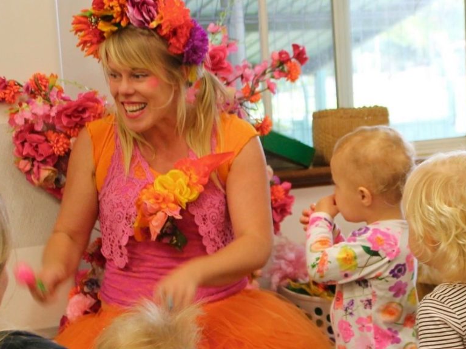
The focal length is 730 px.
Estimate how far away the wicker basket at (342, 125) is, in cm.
271.1
